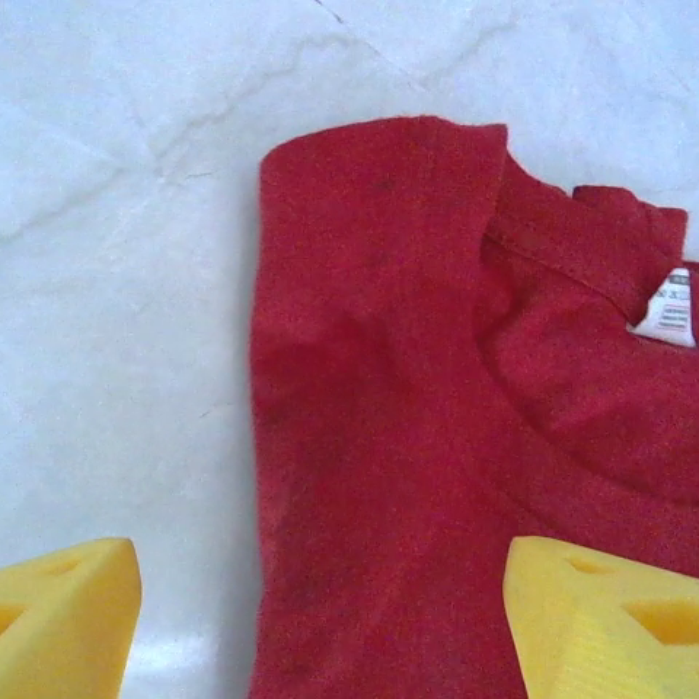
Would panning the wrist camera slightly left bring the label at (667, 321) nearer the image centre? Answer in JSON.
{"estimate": "no"}
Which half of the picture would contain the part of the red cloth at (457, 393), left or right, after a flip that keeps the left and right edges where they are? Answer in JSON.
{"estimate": "right"}
